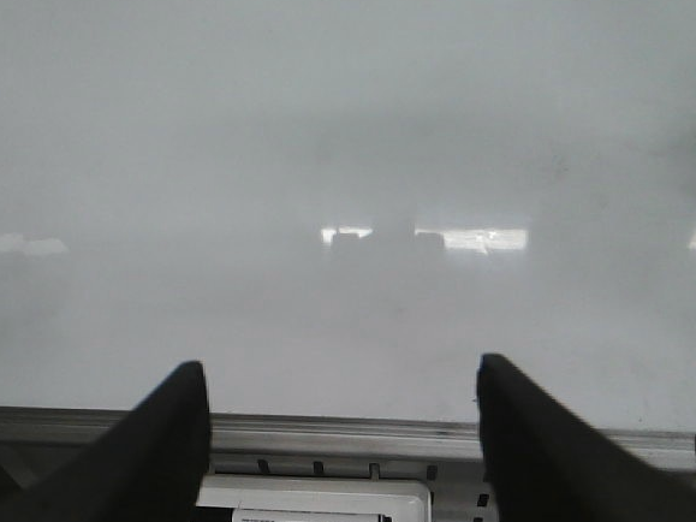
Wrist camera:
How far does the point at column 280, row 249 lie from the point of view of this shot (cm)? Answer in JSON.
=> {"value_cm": 29.6}
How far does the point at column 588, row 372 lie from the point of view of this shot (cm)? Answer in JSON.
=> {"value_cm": 29.1}
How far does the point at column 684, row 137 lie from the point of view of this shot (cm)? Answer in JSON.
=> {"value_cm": 27.1}
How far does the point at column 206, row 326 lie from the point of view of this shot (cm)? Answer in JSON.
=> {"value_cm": 30.5}
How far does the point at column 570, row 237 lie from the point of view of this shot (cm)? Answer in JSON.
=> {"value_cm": 28.2}
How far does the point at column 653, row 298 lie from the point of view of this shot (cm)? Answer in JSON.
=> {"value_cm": 28.3}
